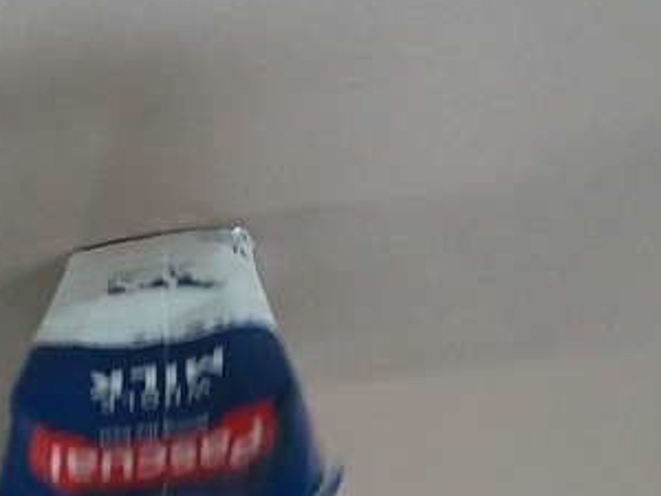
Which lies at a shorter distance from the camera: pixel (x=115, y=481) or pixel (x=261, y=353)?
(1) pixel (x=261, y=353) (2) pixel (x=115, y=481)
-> (2) pixel (x=115, y=481)
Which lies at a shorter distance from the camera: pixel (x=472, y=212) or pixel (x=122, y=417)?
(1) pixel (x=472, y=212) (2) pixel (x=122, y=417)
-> (2) pixel (x=122, y=417)
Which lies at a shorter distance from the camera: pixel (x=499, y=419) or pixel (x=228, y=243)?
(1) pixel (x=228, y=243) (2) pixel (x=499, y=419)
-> (1) pixel (x=228, y=243)
